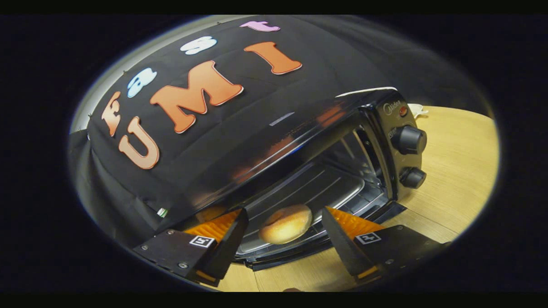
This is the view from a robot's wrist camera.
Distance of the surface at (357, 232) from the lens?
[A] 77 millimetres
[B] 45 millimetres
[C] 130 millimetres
A
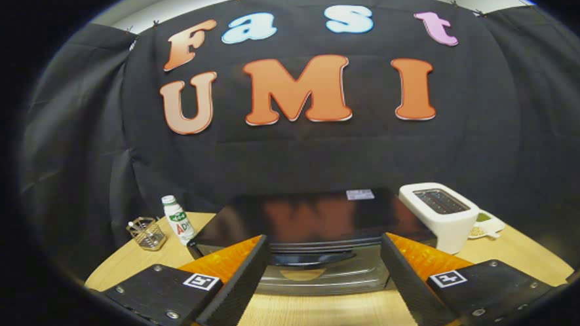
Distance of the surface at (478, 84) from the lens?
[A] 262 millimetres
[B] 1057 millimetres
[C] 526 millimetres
C
